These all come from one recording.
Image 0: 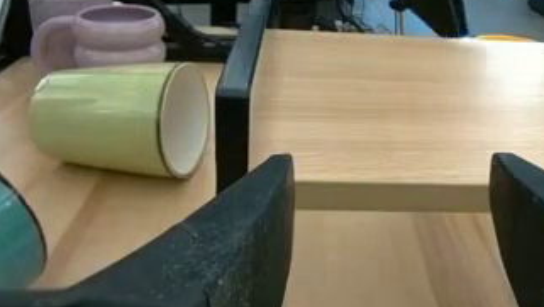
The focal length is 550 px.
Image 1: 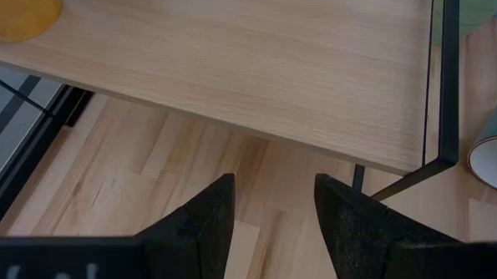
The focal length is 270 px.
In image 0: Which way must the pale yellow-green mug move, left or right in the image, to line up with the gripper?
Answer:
Right.
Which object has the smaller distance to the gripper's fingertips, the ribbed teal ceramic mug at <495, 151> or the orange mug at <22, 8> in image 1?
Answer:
The orange mug.
